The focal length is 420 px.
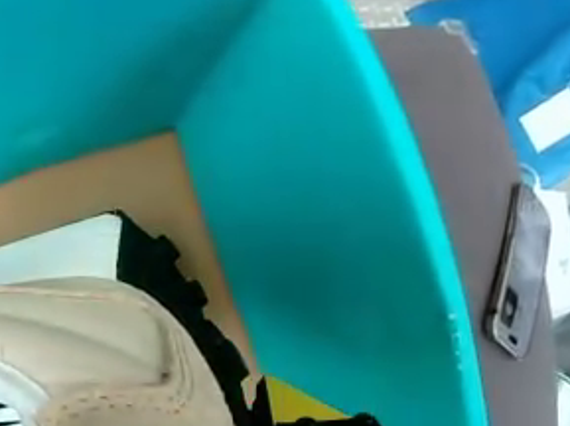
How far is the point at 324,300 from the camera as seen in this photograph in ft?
0.448

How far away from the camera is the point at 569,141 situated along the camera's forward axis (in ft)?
1.781

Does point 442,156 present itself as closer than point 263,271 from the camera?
No

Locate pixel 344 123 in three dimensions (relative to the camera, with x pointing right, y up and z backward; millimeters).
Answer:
(15, 22, -100)

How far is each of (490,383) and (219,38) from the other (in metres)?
0.335

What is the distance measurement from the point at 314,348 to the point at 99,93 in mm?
121

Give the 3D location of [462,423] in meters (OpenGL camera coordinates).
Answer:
(0.049, -0.055, -0.094)

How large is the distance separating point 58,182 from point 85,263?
0.088 meters

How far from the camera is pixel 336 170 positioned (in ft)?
0.360

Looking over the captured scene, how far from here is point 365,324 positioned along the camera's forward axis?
12.1 centimetres

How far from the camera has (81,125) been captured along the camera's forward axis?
0.144 m

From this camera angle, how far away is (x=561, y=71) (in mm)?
490

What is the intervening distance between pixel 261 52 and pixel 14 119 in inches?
3.24

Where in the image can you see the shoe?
(64, 371)

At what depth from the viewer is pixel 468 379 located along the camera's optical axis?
0.303 ft

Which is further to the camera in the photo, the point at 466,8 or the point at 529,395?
the point at 466,8

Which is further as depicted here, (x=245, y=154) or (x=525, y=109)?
(x=525, y=109)

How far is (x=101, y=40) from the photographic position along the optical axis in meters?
0.094
